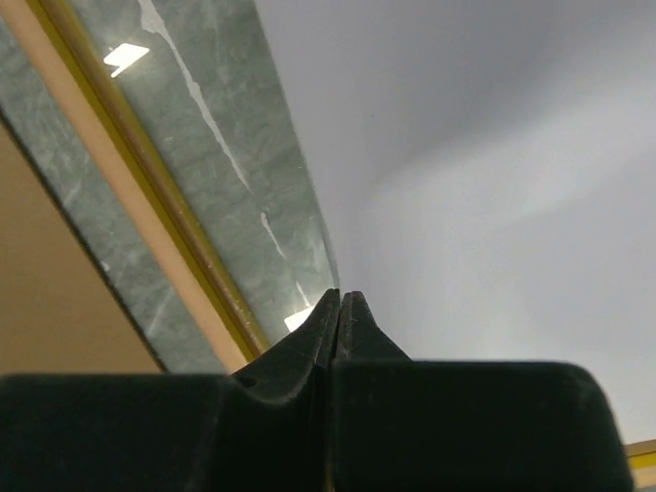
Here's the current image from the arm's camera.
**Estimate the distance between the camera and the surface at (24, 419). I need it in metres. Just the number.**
0.033

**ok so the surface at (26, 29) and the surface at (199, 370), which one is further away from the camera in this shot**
surface at (199, 370)

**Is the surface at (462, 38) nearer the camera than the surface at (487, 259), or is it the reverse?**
surface at (462, 38)

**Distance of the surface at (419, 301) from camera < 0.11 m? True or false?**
false

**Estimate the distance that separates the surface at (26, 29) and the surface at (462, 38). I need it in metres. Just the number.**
0.184

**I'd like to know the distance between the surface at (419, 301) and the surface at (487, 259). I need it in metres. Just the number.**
0.041

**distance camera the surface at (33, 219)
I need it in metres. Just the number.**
0.255

